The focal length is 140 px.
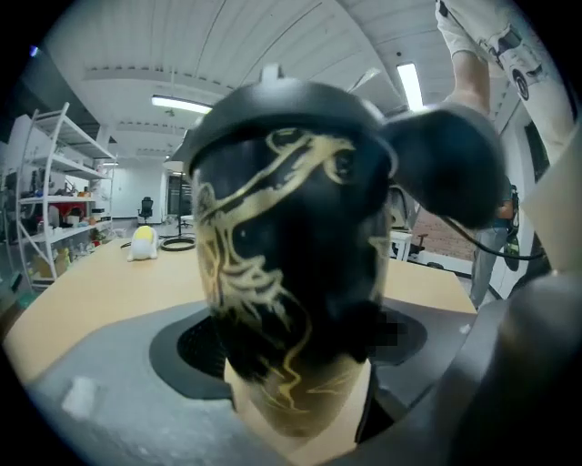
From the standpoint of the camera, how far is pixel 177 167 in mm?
370

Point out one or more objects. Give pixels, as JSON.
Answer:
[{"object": "travel cup", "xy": [283, 227]}]
